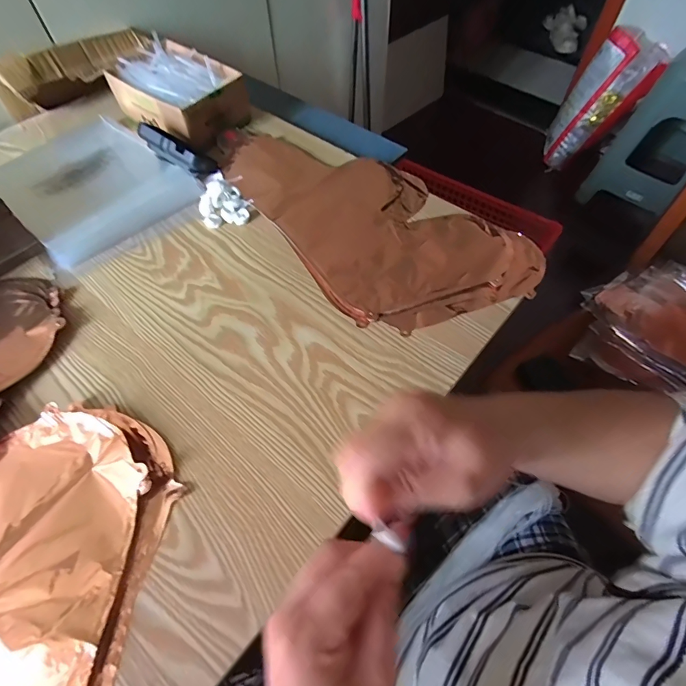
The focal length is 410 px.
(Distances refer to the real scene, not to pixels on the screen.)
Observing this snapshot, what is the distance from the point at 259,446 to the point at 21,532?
7.91 inches

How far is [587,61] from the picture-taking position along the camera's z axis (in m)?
1.829

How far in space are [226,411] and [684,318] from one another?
809 mm

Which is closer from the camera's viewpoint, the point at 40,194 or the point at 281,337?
the point at 281,337

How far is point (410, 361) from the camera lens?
0.423m

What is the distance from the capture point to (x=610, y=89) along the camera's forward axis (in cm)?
188.4

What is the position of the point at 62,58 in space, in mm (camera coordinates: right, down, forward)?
(-458, -465, 662)

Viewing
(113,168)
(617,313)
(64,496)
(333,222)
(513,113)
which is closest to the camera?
(64,496)

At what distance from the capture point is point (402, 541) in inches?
9.08

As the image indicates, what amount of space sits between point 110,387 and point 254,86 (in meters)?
0.646

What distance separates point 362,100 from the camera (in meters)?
1.253

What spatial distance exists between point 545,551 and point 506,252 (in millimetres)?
355

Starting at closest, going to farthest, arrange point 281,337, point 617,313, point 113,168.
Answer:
1. point 281,337
2. point 113,168
3. point 617,313

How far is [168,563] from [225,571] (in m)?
0.048

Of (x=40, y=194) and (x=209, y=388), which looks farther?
(x=40, y=194)

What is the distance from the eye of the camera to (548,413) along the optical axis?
0.295 meters

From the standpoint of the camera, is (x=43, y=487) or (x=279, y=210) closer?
(x=43, y=487)

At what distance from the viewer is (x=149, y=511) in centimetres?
34.9

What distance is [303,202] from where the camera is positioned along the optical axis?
1.796 ft

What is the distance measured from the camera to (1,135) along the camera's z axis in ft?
2.165

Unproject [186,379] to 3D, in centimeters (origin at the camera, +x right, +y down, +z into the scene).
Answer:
(-16.1, 3.8, 41.8)

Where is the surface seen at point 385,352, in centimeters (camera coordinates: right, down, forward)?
(4.5, 1.0, 43.0)

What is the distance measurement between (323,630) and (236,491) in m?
0.183
